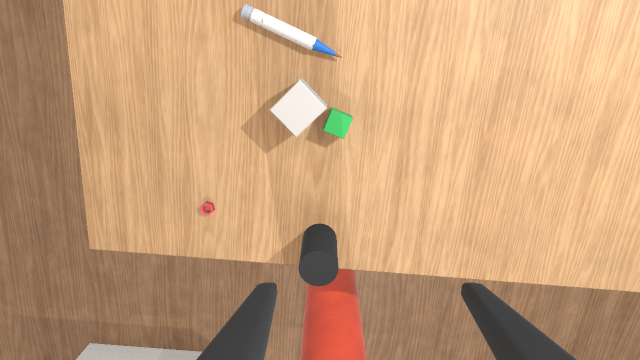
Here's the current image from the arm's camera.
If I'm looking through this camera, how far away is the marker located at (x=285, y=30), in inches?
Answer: Approximately 13.8in.
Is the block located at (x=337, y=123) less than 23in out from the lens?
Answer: Yes.
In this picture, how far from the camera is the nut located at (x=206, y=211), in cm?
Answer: Somewhere near 41.5cm.
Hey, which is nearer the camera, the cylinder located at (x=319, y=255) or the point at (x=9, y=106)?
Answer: The nearer one is the cylinder located at (x=319, y=255).
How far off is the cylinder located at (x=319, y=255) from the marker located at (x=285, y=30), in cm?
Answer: The distance is about 21.3cm.
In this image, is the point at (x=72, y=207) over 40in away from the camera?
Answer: Yes.
